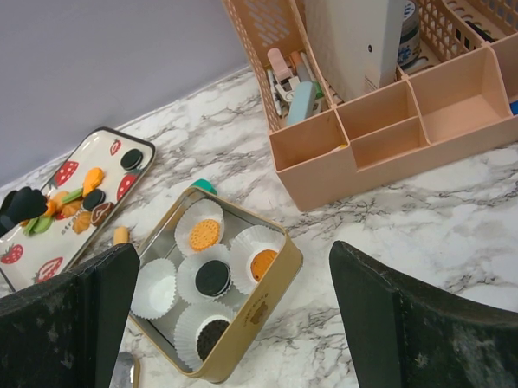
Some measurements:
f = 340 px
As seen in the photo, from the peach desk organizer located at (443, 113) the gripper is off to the left.
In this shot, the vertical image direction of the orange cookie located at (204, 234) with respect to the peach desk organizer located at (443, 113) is down.
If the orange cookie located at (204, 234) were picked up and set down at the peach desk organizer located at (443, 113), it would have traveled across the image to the right.
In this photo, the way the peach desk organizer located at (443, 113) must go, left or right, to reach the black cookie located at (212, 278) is left.
